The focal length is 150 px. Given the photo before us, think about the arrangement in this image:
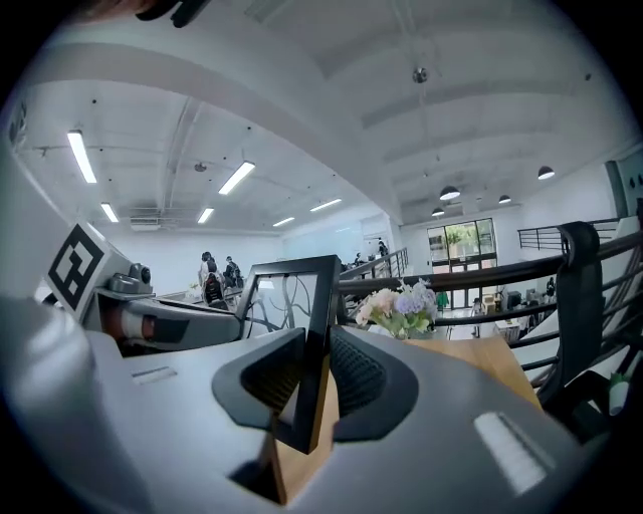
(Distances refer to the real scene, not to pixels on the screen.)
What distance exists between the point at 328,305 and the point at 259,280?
0.077 metres

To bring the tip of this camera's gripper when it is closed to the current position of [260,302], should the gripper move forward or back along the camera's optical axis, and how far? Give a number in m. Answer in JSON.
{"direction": "forward", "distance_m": 0.031}

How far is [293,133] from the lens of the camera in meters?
1.005

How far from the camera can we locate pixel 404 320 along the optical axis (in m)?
0.393

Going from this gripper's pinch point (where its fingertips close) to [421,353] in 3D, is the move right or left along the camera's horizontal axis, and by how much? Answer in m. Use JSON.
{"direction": "right", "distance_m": 0.056}

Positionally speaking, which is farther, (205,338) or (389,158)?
(389,158)

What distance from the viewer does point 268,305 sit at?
133mm

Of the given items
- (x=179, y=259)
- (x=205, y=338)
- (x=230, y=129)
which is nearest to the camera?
(x=205, y=338)

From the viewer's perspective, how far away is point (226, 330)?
0.390 ft

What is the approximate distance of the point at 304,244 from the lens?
615.4 cm

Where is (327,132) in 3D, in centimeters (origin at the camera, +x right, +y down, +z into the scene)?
(5.8, -118.6, 124.0)

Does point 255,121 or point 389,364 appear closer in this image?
point 389,364

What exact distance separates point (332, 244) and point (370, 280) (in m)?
4.918

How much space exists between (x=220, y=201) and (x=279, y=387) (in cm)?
572.2

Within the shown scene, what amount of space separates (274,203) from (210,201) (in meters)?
2.227

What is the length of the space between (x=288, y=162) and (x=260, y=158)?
2.297 ft

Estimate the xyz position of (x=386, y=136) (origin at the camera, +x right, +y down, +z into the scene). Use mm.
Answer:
(1473, -2676, 2769)

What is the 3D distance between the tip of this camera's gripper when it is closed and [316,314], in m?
0.010

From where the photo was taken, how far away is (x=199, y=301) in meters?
2.170

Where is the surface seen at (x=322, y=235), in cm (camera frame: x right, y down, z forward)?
(3.9, -74.2, 588.6)

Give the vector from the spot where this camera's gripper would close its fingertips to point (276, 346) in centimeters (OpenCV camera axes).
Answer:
(-1.7, -0.2, -3.2)

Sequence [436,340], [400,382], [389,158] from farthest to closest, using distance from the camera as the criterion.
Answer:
[389,158] → [436,340] → [400,382]

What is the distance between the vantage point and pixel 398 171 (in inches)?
159.03

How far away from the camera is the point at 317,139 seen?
1.123 m

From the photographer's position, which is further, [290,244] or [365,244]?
[290,244]

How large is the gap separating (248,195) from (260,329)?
17.386 feet

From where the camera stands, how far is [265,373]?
6.3 cm
